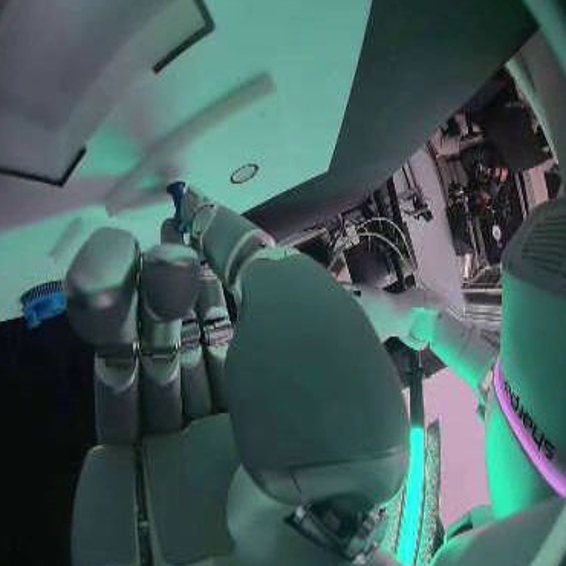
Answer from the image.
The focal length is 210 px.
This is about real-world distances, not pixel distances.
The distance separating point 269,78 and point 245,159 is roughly 2.2 inches.
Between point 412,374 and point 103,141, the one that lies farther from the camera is point 412,374.
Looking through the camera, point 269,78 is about 3.0 inches away.
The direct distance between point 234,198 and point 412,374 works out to 27.9 inches.
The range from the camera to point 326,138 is 6.3 inches.
